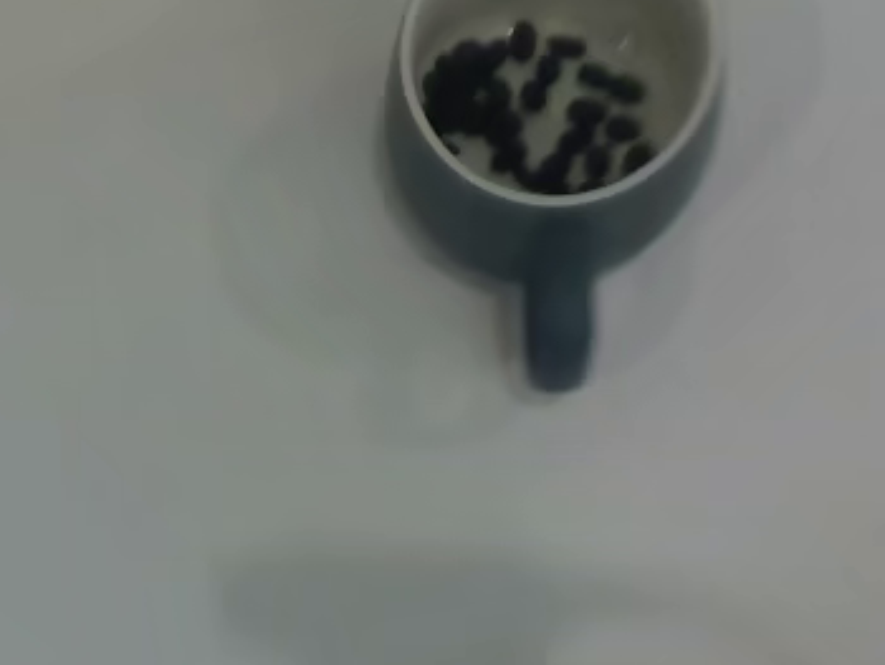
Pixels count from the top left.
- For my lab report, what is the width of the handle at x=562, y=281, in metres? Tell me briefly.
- Close to 0.019 m.
